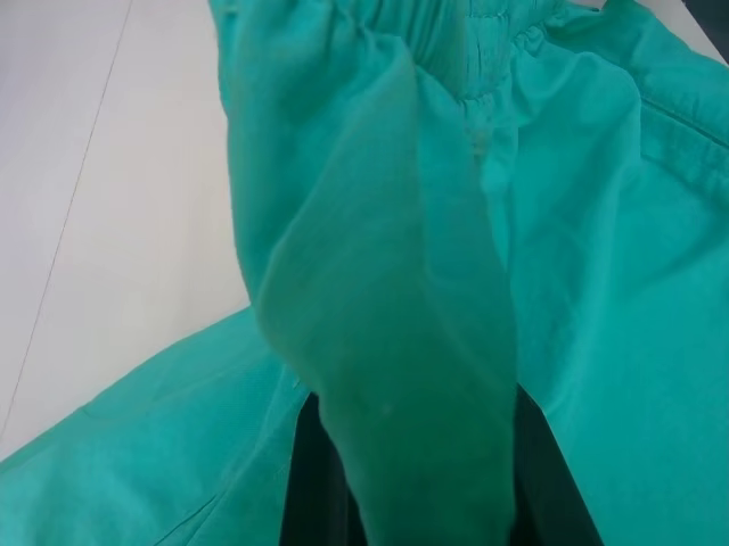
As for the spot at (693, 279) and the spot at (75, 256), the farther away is the spot at (75, 256).
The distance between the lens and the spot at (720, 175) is 136 millimeters.
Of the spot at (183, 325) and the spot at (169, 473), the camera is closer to the spot at (169, 473).
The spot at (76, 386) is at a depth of 209 millimeters.
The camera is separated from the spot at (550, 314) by 120 millimeters.
